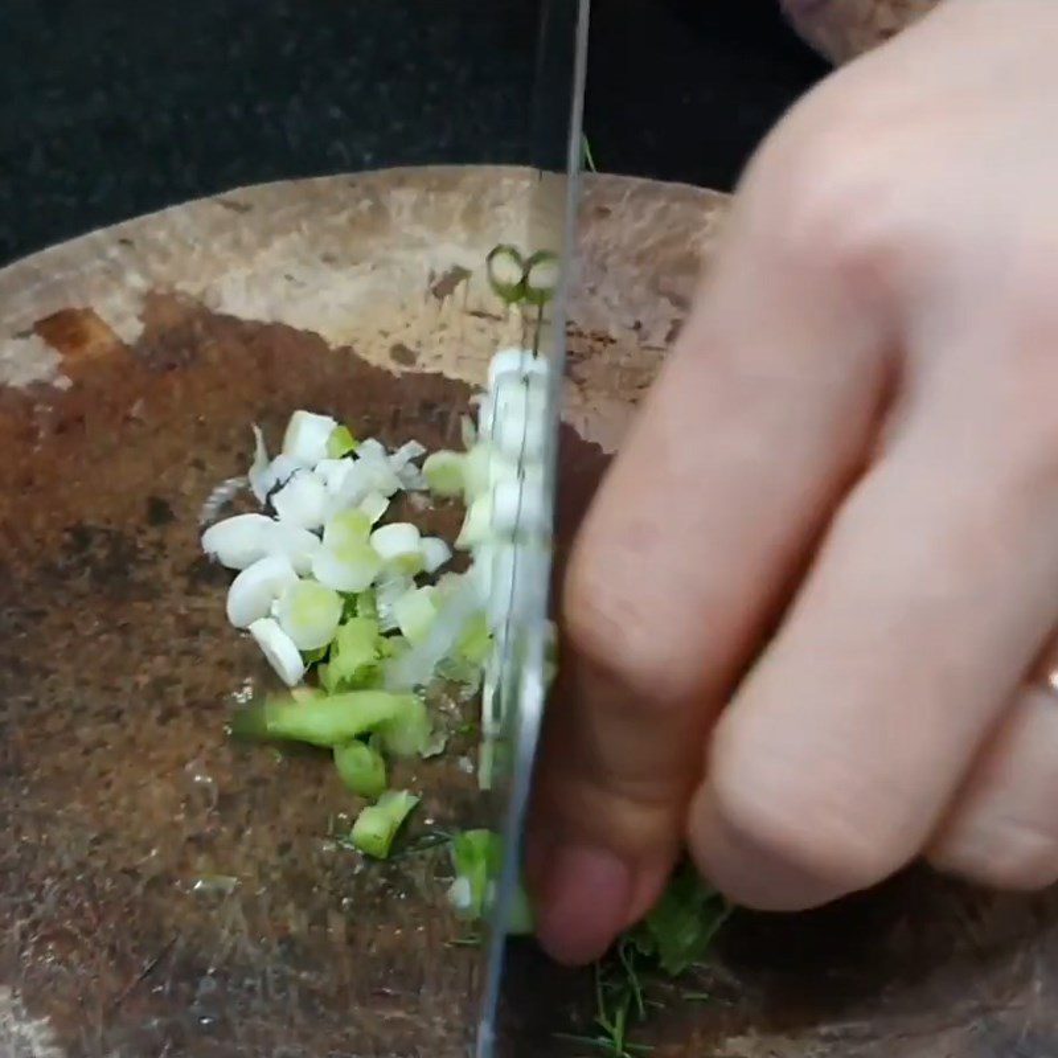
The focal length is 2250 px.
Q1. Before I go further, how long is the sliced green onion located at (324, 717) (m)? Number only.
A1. 0.020

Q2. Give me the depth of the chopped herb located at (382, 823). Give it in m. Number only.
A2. 0.237

